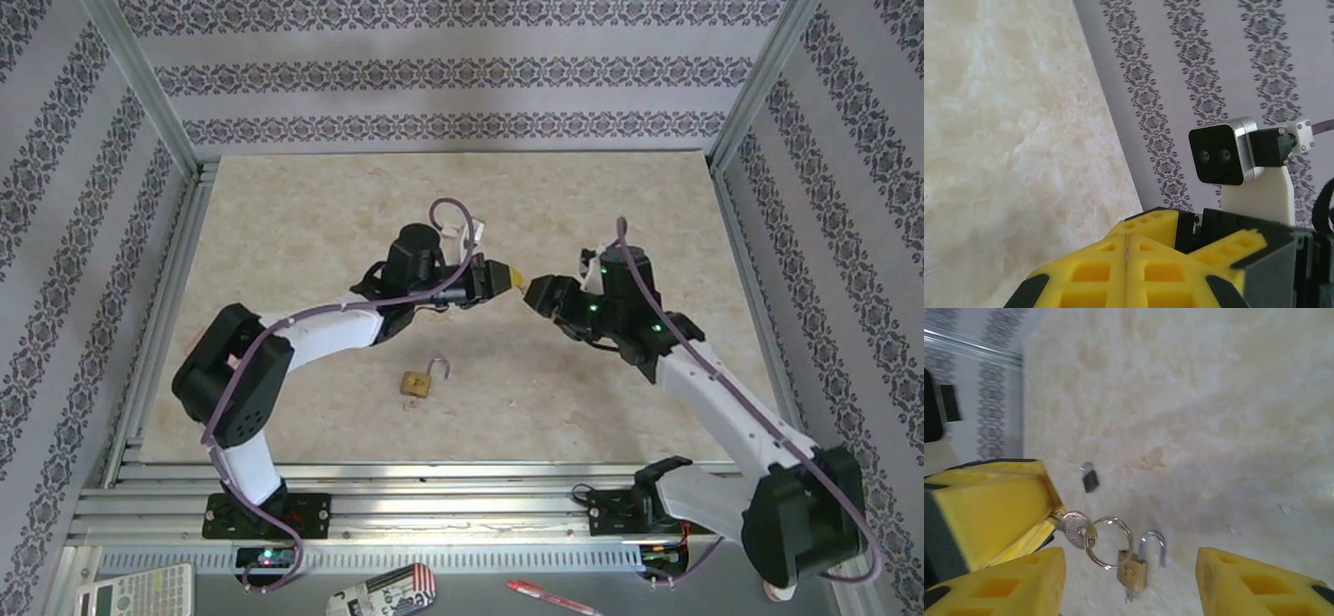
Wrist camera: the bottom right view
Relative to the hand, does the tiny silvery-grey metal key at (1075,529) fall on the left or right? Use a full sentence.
The lateral correction needed for the tiny silvery-grey metal key at (1075,529) is to the left.
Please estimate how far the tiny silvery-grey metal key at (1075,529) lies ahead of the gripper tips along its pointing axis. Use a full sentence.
The forward offset of the tiny silvery-grey metal key at (1075,529) from the gripper's fingertips along the approach axis is 0.01m.
